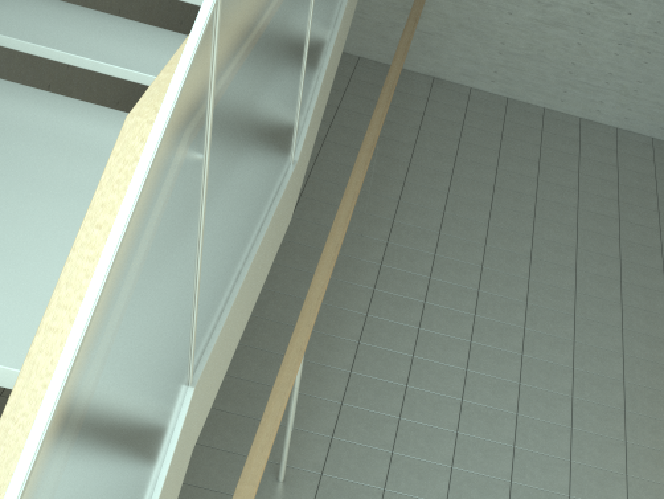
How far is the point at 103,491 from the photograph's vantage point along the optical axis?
2.44 meters

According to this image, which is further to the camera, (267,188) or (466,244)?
(466,244)

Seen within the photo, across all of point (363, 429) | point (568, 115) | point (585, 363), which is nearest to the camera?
point (363, 429)

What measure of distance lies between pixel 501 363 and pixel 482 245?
1.44 meters

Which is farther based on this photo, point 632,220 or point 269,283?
point 632,220

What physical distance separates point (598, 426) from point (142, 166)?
4.64 meters

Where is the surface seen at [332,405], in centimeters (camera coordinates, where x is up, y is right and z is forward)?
(-79, -1, 622)

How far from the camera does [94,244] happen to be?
2591mm

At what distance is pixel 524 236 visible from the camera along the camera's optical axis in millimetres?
8439

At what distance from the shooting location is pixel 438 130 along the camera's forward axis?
9.75m

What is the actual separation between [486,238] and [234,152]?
511cm

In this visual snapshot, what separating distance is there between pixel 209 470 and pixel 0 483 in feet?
11.3

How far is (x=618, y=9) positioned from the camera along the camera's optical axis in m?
10.2

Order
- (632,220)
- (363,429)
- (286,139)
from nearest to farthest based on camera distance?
(286,139), (363,429), (632,220)

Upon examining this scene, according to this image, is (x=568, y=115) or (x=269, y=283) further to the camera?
(x=568, y=115)

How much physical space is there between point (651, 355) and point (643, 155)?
3.21 metres

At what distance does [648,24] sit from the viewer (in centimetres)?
1023

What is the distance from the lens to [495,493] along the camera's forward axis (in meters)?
5.78

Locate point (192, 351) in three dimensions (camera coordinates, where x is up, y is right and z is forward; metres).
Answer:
(-0.26, -0.38, 3.20)

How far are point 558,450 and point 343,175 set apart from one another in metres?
3.14

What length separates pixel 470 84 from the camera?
10682 millimetres

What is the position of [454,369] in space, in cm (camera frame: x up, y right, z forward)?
(-65, 70, 675)

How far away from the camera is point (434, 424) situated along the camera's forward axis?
6.23 m
